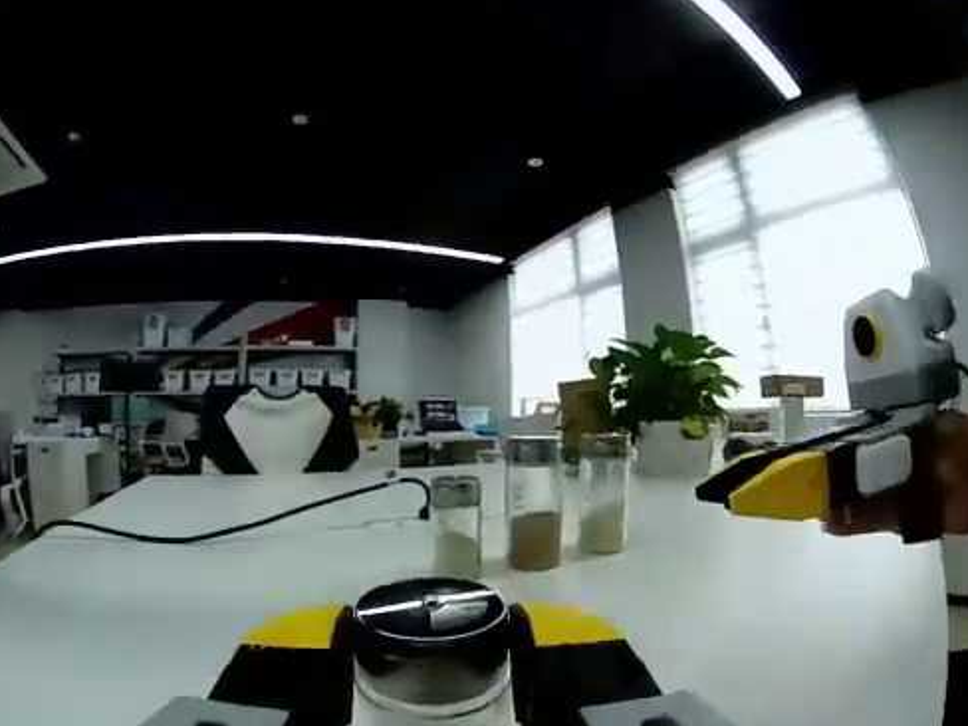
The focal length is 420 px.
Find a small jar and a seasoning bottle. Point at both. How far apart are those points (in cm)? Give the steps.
Small jar: at (534, 471), depth ≈ 37.0 cm
Seasoning bottle: at (455, 494), depth ≈ 34.7 cm
Gap across the image ≈ 7.5 cm
Depth gap = 37.0 − 34.7 = 2.3 cm
Total distance = √(gap across the image² + depth gap²) = √(7.5² + 2.3²) = 7.8 cm
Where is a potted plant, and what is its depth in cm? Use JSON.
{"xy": [667, 385], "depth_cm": 86.9}
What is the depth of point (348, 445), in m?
1.235
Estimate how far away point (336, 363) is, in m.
5.202
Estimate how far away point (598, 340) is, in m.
3.336
